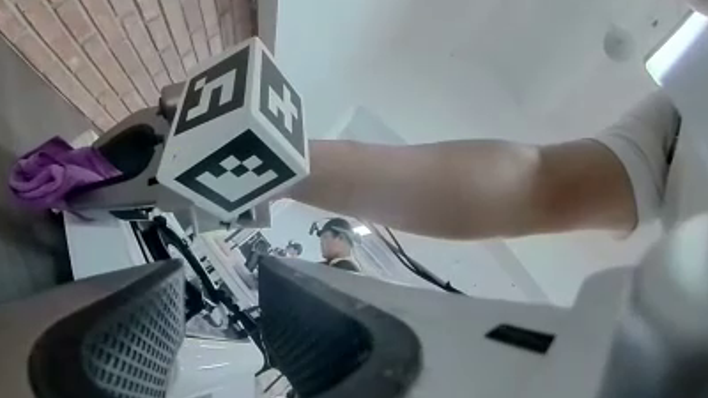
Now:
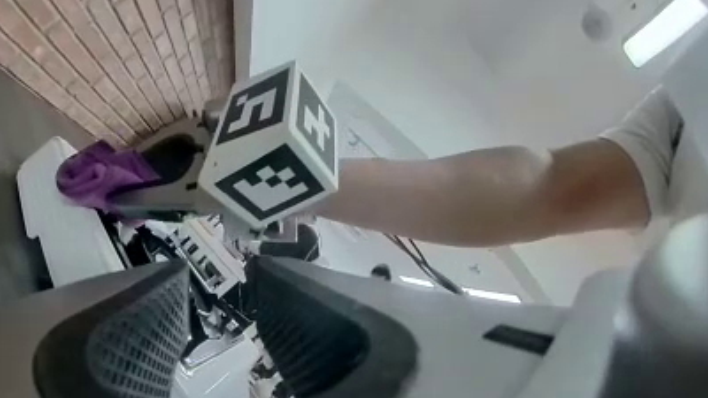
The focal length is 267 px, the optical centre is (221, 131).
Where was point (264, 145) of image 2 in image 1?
moved
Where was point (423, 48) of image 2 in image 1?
[446, 74]
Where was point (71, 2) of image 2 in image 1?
[107, 18]
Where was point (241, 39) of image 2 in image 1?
hidden
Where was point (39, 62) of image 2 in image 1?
[74, 72]
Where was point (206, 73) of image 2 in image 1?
hidden
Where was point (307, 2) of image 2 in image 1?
[329, 27]
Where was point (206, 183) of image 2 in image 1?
moved
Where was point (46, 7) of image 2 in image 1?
[84, 22]
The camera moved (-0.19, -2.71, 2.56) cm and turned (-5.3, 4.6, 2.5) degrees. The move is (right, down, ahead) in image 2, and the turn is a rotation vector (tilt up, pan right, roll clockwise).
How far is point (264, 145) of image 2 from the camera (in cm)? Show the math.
In image 1: it moved, so can't triangulate
Depth ≈ 14.3 cm
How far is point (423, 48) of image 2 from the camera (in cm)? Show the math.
In image 1: (446, 74)
Lens distortion: too large to triangulate
Depth ≈ 182.4 cm
